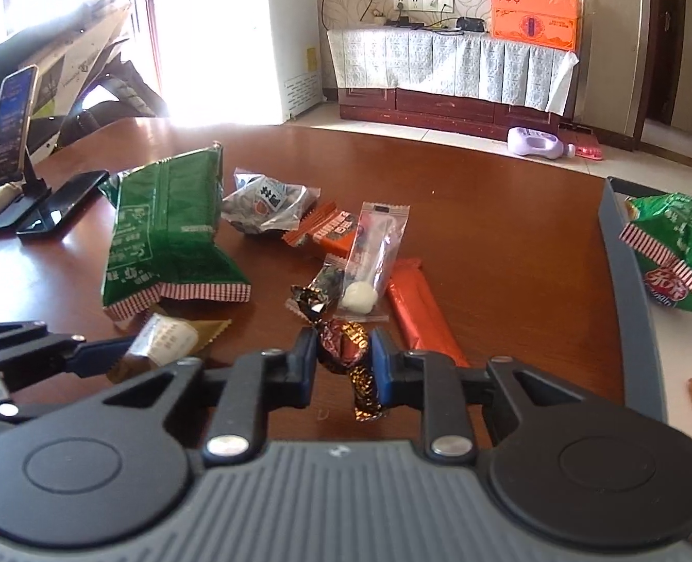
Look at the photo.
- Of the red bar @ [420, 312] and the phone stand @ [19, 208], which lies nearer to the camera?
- the red bar
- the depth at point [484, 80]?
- 151.0 cm
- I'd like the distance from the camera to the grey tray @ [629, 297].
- 19.6 cm
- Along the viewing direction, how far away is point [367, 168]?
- 39.8 cm
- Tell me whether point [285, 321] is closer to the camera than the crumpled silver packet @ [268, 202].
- yep
